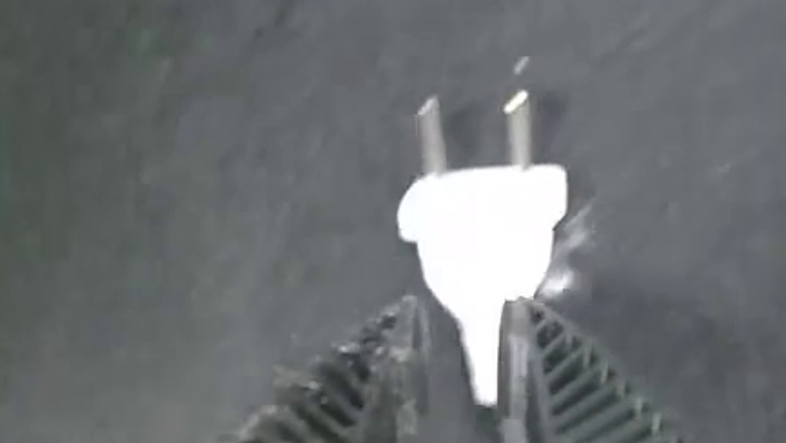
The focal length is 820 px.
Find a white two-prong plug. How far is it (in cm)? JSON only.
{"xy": [483, 222], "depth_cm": 13.0}
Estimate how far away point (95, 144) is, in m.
0.128
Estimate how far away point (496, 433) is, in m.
0.148
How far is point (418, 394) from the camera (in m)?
0.120
